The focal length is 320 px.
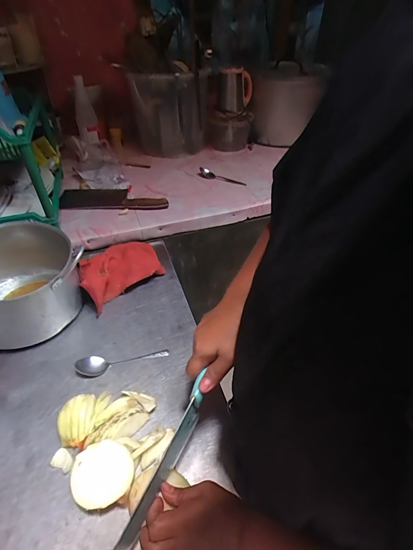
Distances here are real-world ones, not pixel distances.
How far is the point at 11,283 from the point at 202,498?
59.3cm

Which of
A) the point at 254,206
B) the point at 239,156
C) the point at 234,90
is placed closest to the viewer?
the point at 254,206

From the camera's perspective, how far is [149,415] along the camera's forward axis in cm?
48.5

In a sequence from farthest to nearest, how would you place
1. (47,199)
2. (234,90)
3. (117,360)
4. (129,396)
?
(234,90)
(47,199)
(117,360)
(129,396)

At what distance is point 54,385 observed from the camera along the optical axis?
52.8 cm

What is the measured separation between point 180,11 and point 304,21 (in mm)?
542

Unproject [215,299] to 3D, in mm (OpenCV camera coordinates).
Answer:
(30, 82, 1044)

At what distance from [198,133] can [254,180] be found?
29.2 cm

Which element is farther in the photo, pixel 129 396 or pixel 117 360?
pixel 117 360

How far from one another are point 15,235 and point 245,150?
34.05 inches

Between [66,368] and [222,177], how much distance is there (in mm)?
727

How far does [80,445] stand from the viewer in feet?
1.443

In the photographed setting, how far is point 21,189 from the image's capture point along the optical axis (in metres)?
0.852

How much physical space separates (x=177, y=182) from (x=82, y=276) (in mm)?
481

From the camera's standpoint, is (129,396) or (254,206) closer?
(129,396)

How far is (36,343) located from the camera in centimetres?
57.6

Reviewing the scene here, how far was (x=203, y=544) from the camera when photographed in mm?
334

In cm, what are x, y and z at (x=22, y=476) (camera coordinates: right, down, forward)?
(-25.2, 27.6, 43.1)

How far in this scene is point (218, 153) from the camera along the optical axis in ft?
3.867

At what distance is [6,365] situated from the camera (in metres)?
0.559

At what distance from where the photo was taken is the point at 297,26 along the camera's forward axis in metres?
1.380

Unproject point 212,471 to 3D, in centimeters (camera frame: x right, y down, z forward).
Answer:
(0.9, 27.1, 43.2)

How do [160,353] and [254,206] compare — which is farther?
[254,206]
